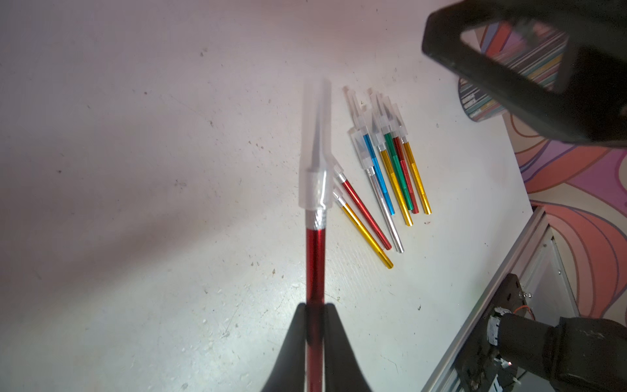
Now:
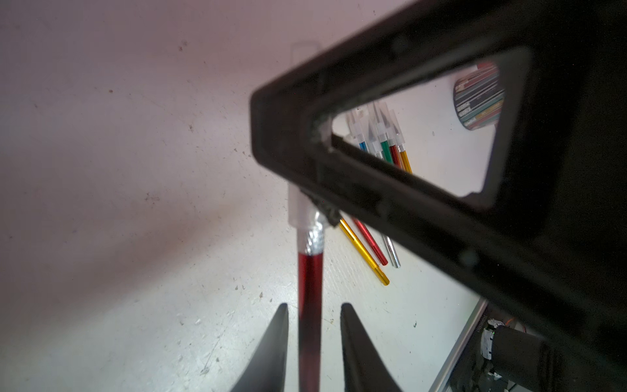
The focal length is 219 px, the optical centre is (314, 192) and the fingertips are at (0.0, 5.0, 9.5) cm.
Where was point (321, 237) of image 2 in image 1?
[324, 216]
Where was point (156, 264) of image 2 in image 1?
[184, 240]
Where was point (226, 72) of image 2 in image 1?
[241, 73]
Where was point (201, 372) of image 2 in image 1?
[223, 335]
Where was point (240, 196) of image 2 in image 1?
[254, 183]
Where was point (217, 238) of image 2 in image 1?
[235, 219]
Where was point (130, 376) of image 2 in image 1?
[164, 333]
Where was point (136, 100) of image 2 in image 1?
[165, 100]
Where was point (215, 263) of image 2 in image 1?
[233, 241]
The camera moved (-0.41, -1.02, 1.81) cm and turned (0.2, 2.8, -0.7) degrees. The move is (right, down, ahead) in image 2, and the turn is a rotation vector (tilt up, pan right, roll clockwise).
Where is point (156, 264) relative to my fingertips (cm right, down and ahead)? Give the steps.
Same point in image 1: (184, 240)
Lens distortion: small
Without the rotation = (184, 240) rotated by (-0.2, -2.8, 0.7) degrees = (168, 241)
Shift in y = 241 - 264 = -23 px
Pixels from centre = 241 - 192 = 49 px
Depth = (focal length * move down - pixels from centre * move ahead) / shift = (219 * (-1.02) - 49 * 1.81) / (-23) = (-223.38 - 88.69) / (-23) = -312.07 / (-23) = 13.6 cm
Right of the camera ~ -9.8 cm
Down from the camera ~ 4.1 cm
Offset = (right, down, depth) - fingertips = (-9.8, 4.1, 13.6) - (0.0, 5.0, 9.5) = (-9.8, -0.9, 4.1) cm
If I closed now, would that point be between the fingertips? no
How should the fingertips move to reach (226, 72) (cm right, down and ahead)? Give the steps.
Same point in image 1: (241, 73)
Lens distortion: small
Without the rotation = (241, 73) rotated by (-0.2, -2.8, 0.7) degrees = (231, 71)
Shift in x = 231 - 226 = 5 px, too small to triangulate
Depth by eye ~ 17.2 cm
Right of the camera ~ -6.9 cm
Down from the camera ~ -8.9 cm
Offset = (right, down, depth) - fingertips = (-6.9, -8.9, 17.2) - (0.0, 5.0, 9.5) = (-6.9, -13.9, 7.7) cm
If I closed now, would that point be between the fingertips? no
